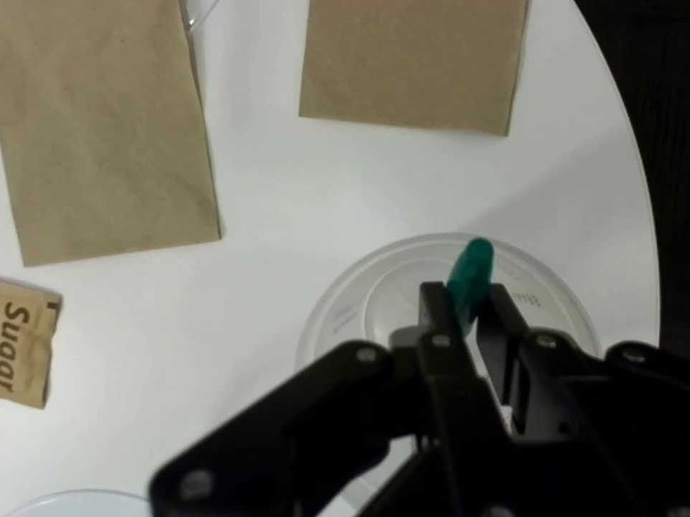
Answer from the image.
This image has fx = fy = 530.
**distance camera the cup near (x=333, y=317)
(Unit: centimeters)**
around 26.4 centimeters

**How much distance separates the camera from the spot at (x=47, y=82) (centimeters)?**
around 27.2 centimeters

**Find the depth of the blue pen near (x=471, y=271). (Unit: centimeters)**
around 16.2 centimeters

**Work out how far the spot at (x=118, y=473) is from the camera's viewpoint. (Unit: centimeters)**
around 28.4 centimeters

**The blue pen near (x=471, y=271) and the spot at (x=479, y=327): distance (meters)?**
around 0.017 meters

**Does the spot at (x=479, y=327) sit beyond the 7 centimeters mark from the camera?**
yes

